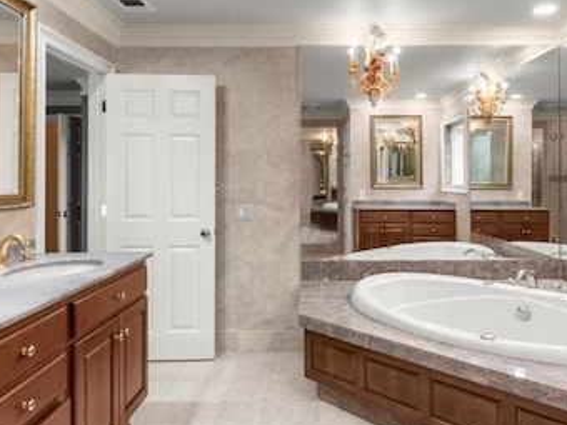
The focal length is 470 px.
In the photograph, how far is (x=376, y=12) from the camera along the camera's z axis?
306 centimetres

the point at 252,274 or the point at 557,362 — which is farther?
the point at 252,274

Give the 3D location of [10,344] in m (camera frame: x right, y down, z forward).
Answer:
(-0.78, 0.37, 1.46)

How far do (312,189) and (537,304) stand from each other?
1.72 metres

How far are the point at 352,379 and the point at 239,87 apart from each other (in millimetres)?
2178

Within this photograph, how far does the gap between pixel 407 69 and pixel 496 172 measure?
1026mm

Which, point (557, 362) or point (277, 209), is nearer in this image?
point (557, 362)

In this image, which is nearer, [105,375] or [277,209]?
[105,375]

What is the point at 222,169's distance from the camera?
357 centimetres

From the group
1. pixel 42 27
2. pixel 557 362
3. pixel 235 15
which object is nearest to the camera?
pixel 557 362

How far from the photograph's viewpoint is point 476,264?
11.1ft

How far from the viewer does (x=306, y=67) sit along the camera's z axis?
3564 mm

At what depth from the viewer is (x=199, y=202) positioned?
340 centimetres

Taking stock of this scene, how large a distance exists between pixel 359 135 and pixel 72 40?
2.08 m

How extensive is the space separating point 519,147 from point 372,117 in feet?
3.67

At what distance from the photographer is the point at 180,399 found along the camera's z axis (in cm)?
292

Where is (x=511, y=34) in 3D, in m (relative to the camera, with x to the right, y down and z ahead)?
(1.69, -1.32, 3.25)

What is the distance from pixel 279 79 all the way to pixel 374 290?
169 centimetres

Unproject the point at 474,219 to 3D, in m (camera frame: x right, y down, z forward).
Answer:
(1.46, 0.04, 3.47)

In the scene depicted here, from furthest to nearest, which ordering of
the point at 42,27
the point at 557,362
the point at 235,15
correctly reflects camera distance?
the point at 235,15, the point at 42,27, the point at 557,362

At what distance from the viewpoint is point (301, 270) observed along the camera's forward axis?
3.58 m

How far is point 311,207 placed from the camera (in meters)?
3.60

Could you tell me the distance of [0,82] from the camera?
2263mm
